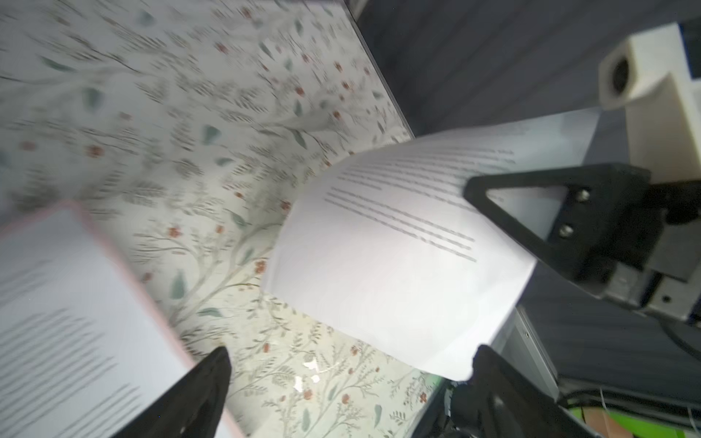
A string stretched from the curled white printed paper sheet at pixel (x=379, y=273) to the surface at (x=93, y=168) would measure 32.4 cm.
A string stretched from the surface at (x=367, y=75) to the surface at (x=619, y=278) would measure 52.9 cm.
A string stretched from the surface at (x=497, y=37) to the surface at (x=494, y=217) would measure 42.9 cm.
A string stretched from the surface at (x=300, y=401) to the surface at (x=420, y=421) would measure 20.8 cm.
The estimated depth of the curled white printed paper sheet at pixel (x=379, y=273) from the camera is 20.2 cm.
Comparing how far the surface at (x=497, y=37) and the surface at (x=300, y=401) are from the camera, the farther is the surface at (x=497, y=37).
